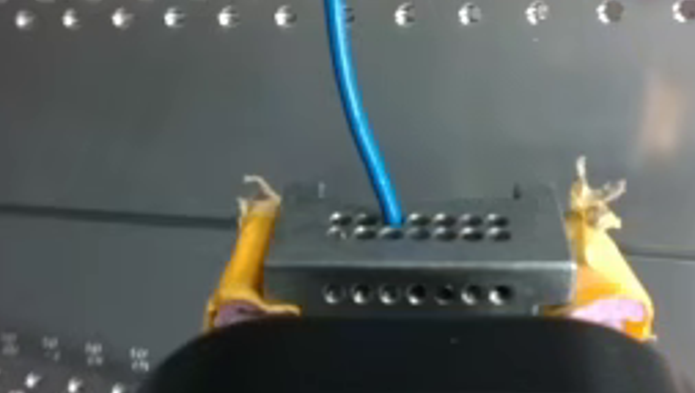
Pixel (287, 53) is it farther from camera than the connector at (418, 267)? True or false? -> true
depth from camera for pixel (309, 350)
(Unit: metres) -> approximately 0.084 m
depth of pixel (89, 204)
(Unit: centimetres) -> approximately 30.9 cm
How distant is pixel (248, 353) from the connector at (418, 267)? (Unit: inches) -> approximately 1.3 in
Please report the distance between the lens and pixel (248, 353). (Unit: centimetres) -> approximately 8.4 cm
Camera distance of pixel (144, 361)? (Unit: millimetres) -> approximately 319 mm
